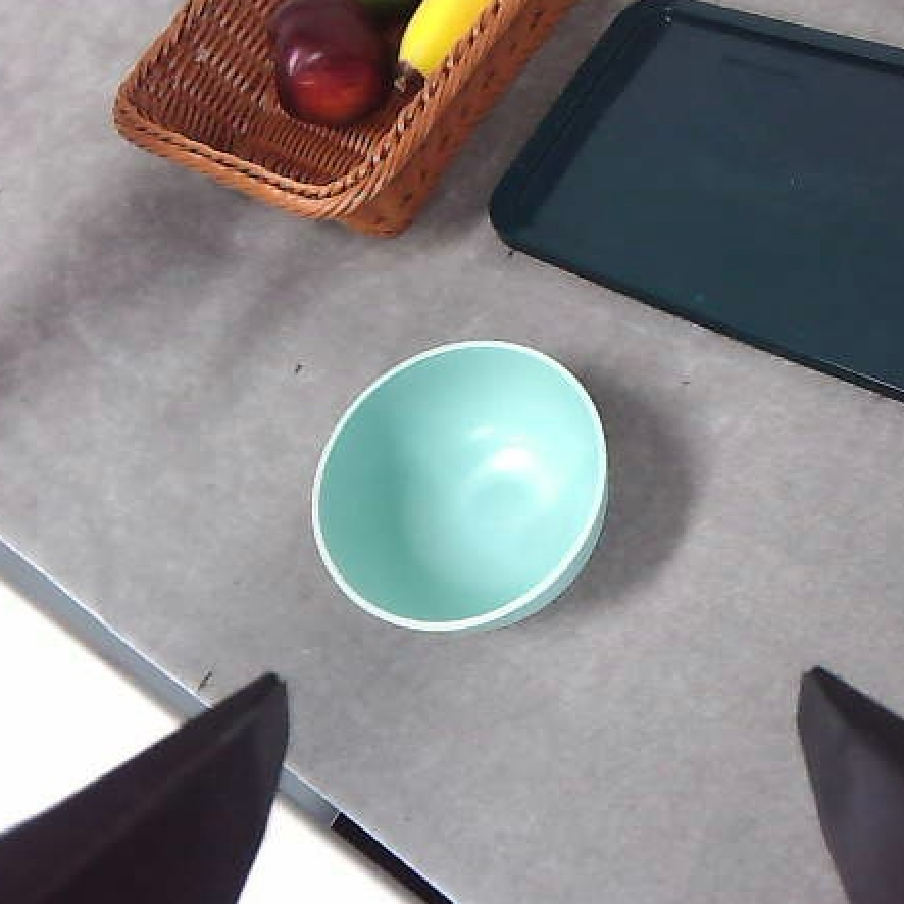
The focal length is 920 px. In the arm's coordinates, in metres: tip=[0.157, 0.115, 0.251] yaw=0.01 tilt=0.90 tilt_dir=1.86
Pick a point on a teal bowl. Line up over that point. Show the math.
Teal bowl: pixel (462, 486)
Where the gripper would land: (754, 862)
Error right in the picture ≈ -0.106 m
Error up in the picture ≈ 0.149 m
Picture right, in the arm's axes = (cos(yaw), sin(yaw)) = (cos(0.01), sin(0.01)) = (1.000, 0.010)
Picture up, in the arm's axes = (-sin(yaw), cos(yaw)) = (-0.010, 1.000)
Move = error right × picture right + error up × picture up = -0.106 × (1.000, 0.010) + 0.149 × (-0.010, 1.000) = (-0.107, 0.148) m
New position = tip + move = (0.157, 0.115) + (-0.107, 0.148) = (0.050, 0.263) m
Length of the move = √((-0.107)² + 0.148²) = 0.183 m
Lined up already (within 0.02 m)? 0.183 ≥ 0.02, so no
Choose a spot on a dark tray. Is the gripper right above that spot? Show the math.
Dark tray: pixel (833, 198)
Where the gripper would land: (754, 862)
Error right in the picture ≈ 0.064 m
Error up in the picture ≈ 0.271 m
Picture right, in the arm's axes = (cos(yaw), sin(yaw)) = (cos(0.01), sin(0.01)) = (1.000, 0.010)
Picture up, in the arm's axes = (-sin(yaw), cos(yaw)) = (-0.010, 1.000)
Move = error right × picture right + error up × picture up = 0.064 × (1.000, 0.010) + 0.271 × (-0.010, 1.000) = (0.061, 0.272) m
New position = tip + move = (0.157, 0.115) + (0.061, 0.272) = (0.218, 0.387) m
Length of the move = √(0.061² + 0.272²) = 0.279 m
Lined up (within 0.02 m)? 0.279 ≥ 0.02, so no
